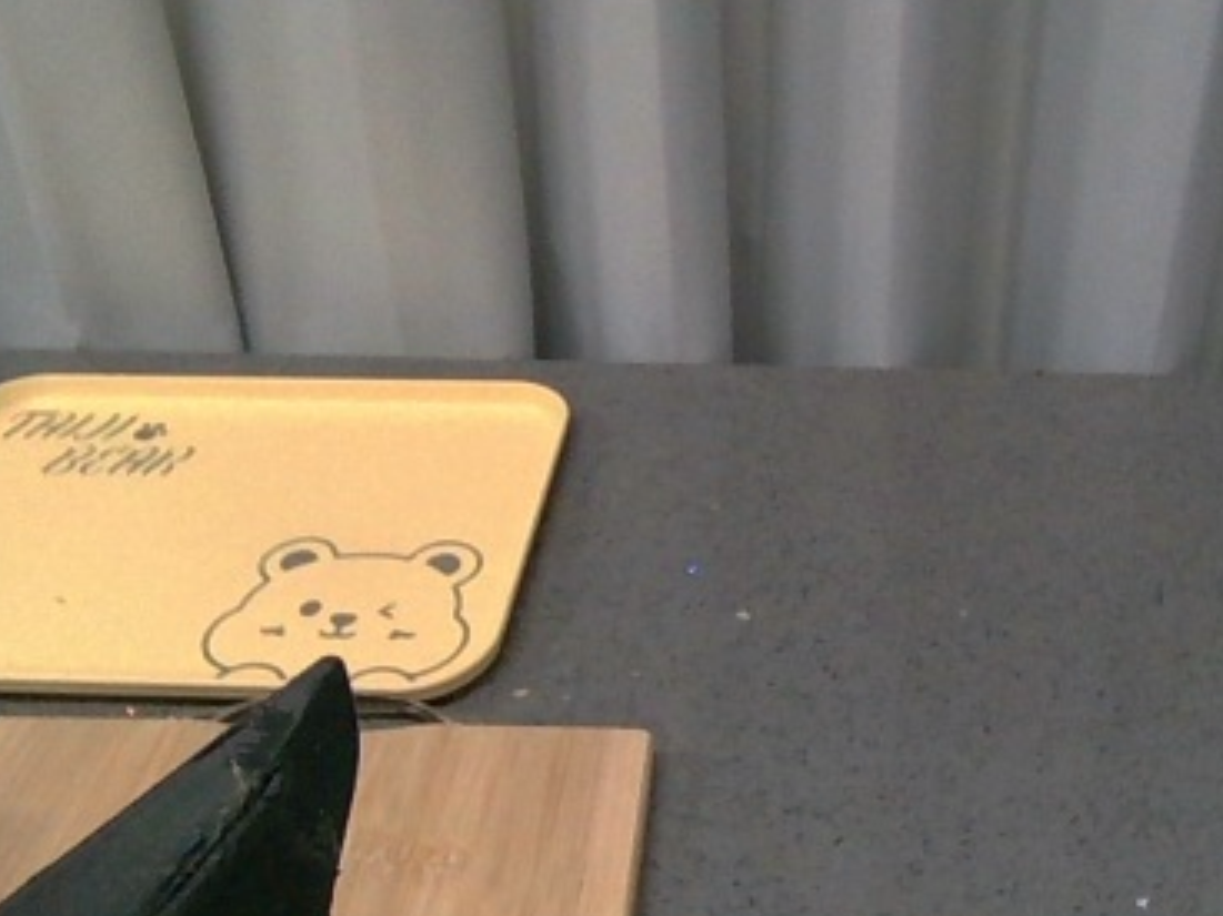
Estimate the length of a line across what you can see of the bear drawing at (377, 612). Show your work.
True size ≈ 9.7 cm
Opposite edges: (232, 609), (462, 615)
Size in the image = √((462 − 232)² + (615 − 609)²) = 230 px
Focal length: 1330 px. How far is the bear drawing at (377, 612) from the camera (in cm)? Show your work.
Depth = focal length × true size ÷ size in the image = 1330 × 9.7 ÷ 230 = 56.1 cm
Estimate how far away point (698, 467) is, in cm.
64.8
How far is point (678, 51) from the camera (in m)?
0.652
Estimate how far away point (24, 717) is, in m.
0.475
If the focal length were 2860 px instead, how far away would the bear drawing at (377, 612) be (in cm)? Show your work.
Depth = focal length × true size ÷ size in the image = 2860 × 9.7 ÷ 230 = 120.6 cm
